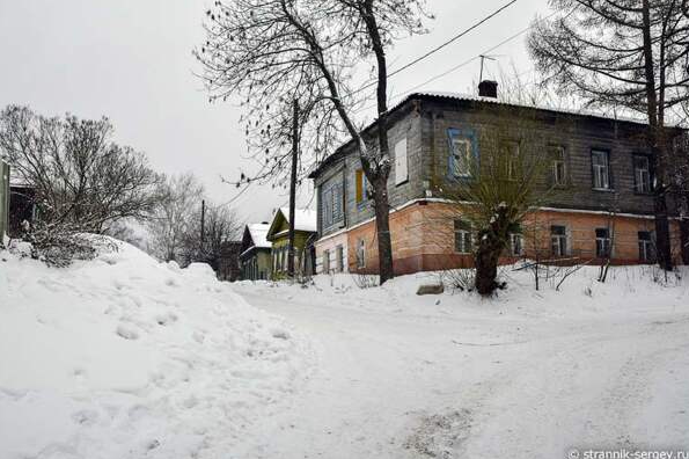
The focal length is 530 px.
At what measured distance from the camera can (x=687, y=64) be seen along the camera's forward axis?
52.0ft

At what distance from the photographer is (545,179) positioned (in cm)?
1291

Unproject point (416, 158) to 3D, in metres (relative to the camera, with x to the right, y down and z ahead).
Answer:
(2.62, -2.60, 19.24)

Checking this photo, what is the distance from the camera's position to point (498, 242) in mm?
11729

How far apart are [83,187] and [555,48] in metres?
17.7

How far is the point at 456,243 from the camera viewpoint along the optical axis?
15.5 metres

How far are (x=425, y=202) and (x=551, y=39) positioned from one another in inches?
270

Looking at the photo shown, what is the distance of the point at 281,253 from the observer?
3827 centimetres

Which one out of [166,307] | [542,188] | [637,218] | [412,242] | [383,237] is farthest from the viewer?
[637,218]

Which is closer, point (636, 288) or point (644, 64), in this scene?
point (636, 288)

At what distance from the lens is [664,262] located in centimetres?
1650

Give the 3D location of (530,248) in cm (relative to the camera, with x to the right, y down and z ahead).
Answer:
(521, 53, 1479)

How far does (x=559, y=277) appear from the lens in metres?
13.4

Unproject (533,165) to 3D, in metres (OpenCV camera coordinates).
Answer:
(4.25, -1.44, 11.89)

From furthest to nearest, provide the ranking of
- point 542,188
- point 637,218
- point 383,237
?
1. point 637,218
2. point 383,237
3. point 542,188

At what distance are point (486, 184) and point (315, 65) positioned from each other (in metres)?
6.77

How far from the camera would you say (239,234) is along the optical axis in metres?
53.6

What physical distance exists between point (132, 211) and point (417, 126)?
46.2ft

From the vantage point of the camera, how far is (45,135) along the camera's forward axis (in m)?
22.2

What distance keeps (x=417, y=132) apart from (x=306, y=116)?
5537 millimetres

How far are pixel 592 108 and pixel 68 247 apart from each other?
1707 cm

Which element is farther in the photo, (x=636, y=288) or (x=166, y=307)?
(x=636, y=288)

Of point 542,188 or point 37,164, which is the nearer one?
point 542,188
